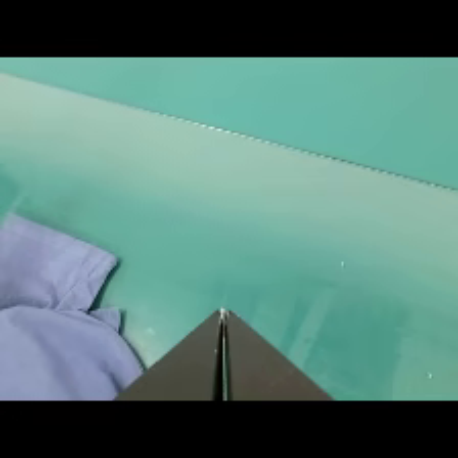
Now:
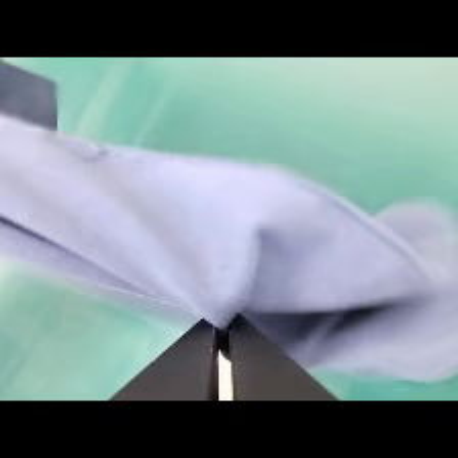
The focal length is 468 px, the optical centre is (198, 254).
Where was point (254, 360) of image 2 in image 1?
on the gripper
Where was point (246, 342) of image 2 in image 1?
on the gripper
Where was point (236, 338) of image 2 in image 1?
on the gripper
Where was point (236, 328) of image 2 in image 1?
on the gripper
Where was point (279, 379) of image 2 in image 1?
on the gripper
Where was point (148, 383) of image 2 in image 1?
on the gripper
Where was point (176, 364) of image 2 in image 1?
on the gripper
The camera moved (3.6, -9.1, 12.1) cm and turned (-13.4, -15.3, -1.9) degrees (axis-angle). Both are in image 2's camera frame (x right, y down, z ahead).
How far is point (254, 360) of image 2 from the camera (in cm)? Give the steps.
Same point in image 1: it moves with the camera, so can't triangulate
Estimated depth ≈ 12.3 cm
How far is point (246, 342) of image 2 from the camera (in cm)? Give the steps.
Same point in image 1: it moves with the camera, so can't triangulate
Estimated depth ≈ 13.6 cm
